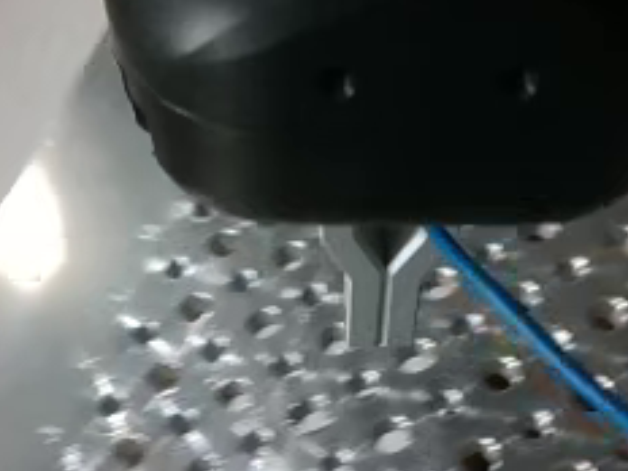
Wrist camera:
The spot at (618,437) and the spot at (28,447) differ in depth, and the closer of them is the spot at (618,437).
The spot at (52,106) and the spot at (255,299) differ in depth, and the closer of them is the spot at (255,299).
The spot at (564,296) and the spot at (39,212) differ in depth, and the closer of them is the spot at (564,296).
Between the spot at (618,437) and the spot at (39,212), the distance is 16.9 cm.
